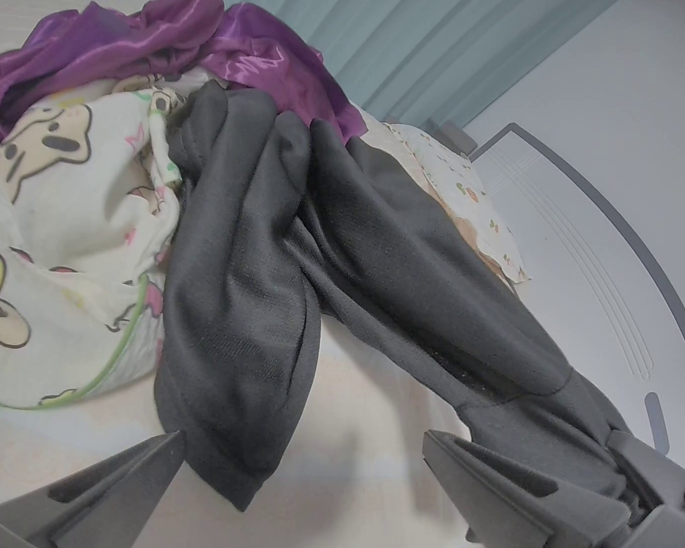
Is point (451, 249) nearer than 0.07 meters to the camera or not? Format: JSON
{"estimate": false}
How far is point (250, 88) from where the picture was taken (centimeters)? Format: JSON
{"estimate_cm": 15.7}
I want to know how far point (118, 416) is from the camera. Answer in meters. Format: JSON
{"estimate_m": 0.068}
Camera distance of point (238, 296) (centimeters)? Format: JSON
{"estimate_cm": 11.4}
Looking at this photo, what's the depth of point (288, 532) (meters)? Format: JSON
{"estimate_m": 0.082}
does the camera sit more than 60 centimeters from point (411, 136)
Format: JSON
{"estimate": true}
